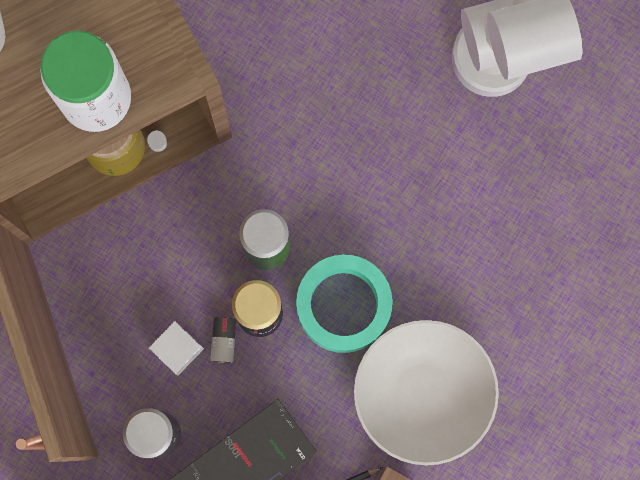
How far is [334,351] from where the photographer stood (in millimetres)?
1969

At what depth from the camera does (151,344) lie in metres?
1.97

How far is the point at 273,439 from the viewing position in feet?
6.18

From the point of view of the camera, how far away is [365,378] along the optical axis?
194.1 centimetres

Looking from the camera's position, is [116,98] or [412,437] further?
[412,437]

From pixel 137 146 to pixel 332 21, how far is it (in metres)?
0.29

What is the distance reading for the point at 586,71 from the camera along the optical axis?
79.34 inches

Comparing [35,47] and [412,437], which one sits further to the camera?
[412,437]

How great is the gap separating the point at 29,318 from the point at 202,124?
0.34 metres

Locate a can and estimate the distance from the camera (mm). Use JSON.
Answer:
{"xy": [265, 239], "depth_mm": 1854}

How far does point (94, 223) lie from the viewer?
1.99 meters

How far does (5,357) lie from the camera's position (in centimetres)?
197.0

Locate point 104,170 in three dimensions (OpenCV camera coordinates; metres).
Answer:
(-0.243, -0.078, 1.942)

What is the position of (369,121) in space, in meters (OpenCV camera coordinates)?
(0.058, -0.138, 2.006)

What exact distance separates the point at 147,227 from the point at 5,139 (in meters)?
0.32

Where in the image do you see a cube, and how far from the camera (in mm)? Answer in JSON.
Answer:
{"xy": [176, 348], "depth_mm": 1930}

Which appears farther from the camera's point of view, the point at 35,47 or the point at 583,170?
the point at 583,170

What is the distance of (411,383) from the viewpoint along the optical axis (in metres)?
1.97

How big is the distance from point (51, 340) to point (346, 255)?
1.120 feet
